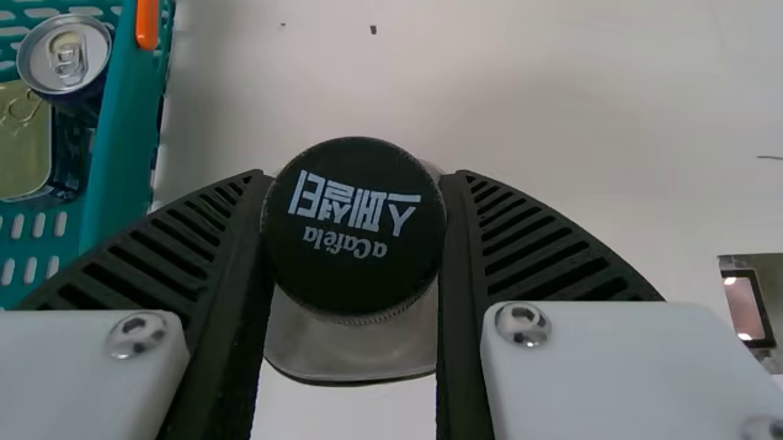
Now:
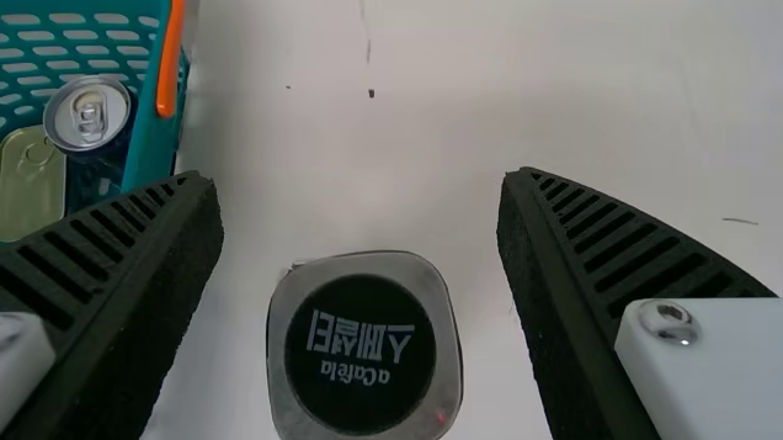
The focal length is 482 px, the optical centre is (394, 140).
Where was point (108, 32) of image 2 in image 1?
out of view
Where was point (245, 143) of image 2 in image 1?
[238, 84]
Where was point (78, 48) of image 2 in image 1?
out of view
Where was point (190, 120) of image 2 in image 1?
[177, 61]
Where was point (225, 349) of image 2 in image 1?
hidden
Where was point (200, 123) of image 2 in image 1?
[188, 65]
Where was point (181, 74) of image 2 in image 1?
[165, 7]
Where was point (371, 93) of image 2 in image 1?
[373, 29]
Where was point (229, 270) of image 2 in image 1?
hidden
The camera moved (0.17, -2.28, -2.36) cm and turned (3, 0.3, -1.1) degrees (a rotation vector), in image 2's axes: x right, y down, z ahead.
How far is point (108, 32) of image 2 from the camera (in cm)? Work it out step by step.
In image 1: out of view, so can't triangulate
Depth by eye ≈ 37.1 cm
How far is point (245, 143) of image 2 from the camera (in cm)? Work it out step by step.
In image 1: (238, 84)
Lens distortion: small
With the camera's turn undone = (238, 84) rotated by (-3, -0.3, 1.1) degrees = (237, 106)
Shift in y = 106 - 143 = -37 px
Pixels from centre = 106 - 140 = -34 px
Depth = (focal length · move down - pixels from centre · move ahead) / shift = (482 · (-2.28) - (-34) · (-2.36)) / (-37) = (-1098.96 - 80.24) / (-37) = -1179.2 / (-37) = 31.9 cm
